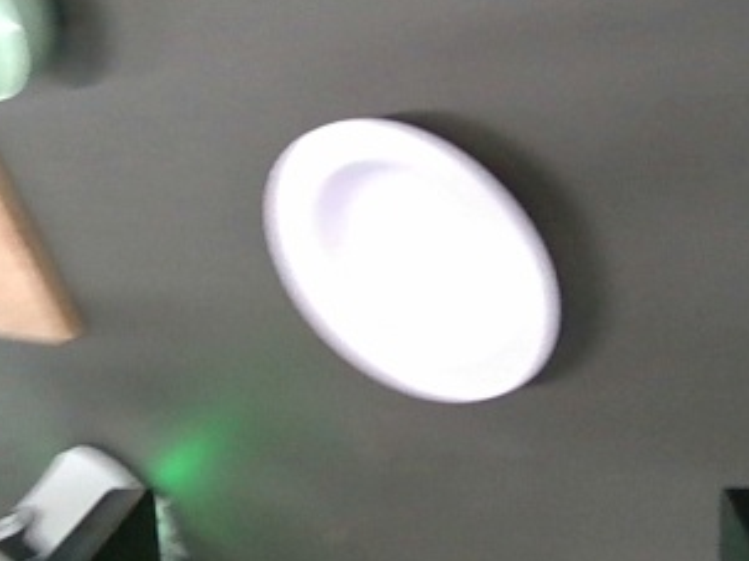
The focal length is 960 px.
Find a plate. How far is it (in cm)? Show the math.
Position in the image: (414, 265)
Edges: (294, 143), (530, 379)
Size in pixels = sqrt((530 - 294)^2 + (379 - 143)^2) = 334 px
Physical size ≈ 22.0 cm
Distance = focal length * physical size / size in pixels = 960 * 22.0 / 334 = 63.2 cm
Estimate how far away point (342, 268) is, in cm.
69.7
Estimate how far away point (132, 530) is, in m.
0.141
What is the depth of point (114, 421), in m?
1.035
